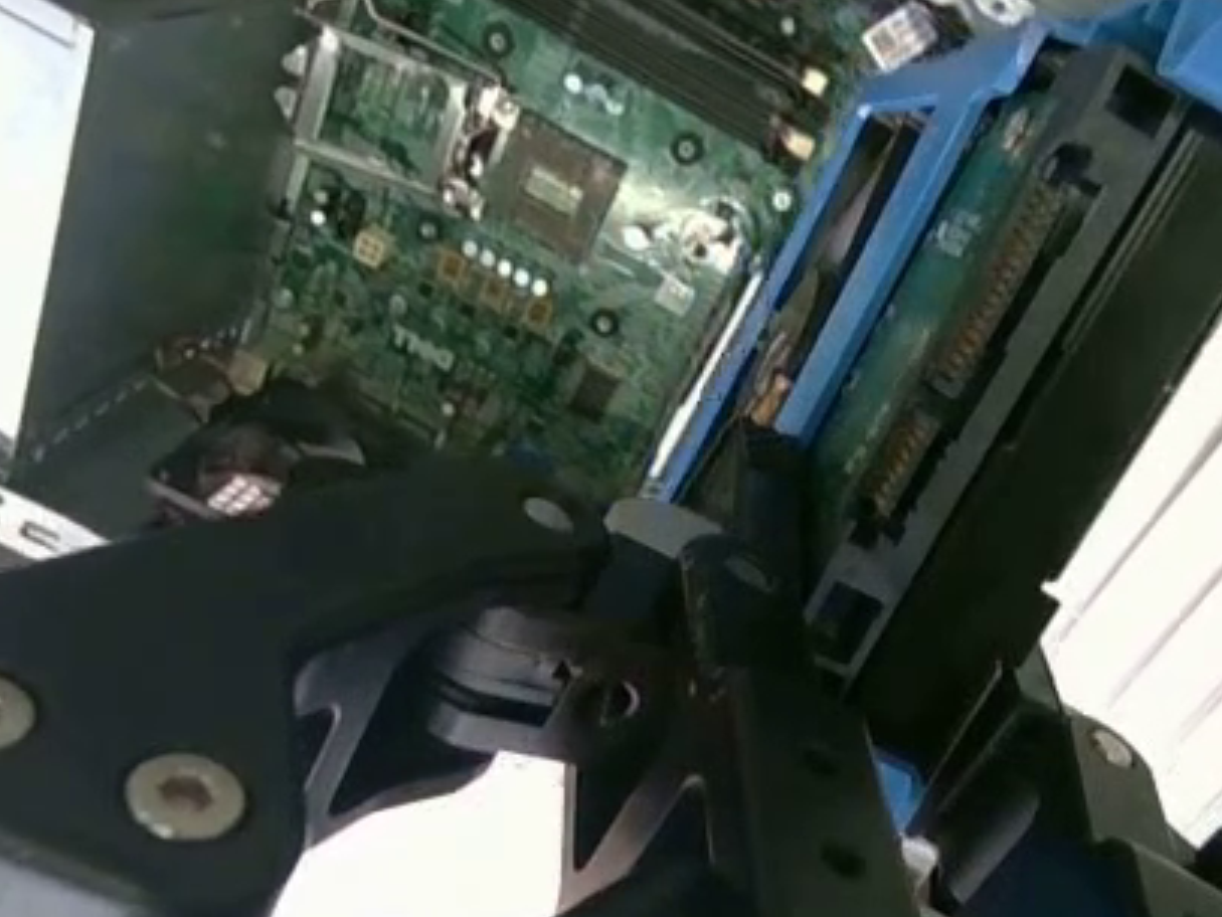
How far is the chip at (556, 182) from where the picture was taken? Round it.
about 0.44 metres
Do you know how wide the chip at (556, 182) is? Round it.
about 0.04 metres
